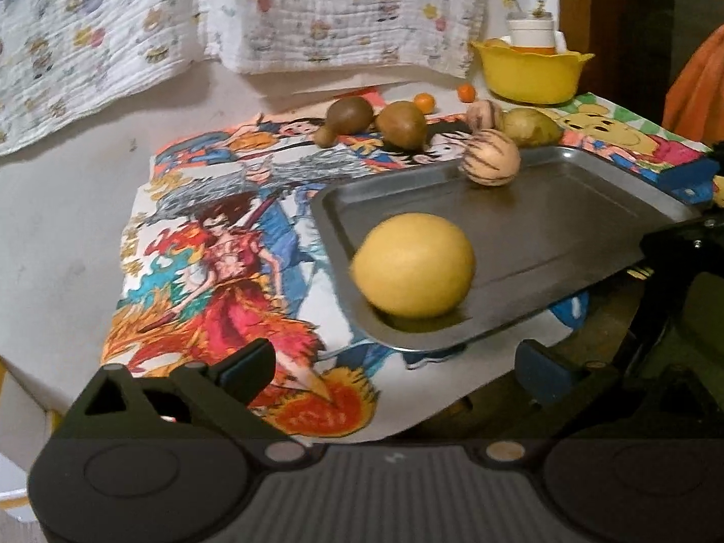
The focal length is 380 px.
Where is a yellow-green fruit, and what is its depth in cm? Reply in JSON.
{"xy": [412, 266], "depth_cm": 17.8}
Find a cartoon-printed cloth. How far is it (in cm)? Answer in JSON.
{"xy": [223, 259], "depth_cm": 26.7}
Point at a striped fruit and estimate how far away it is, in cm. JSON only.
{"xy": [491, 161], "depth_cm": 31.7}
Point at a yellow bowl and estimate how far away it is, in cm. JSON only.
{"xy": [533, 78], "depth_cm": 54.8}
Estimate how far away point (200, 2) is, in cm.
39.9
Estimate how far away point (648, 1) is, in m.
0.567
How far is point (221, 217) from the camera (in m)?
0.297
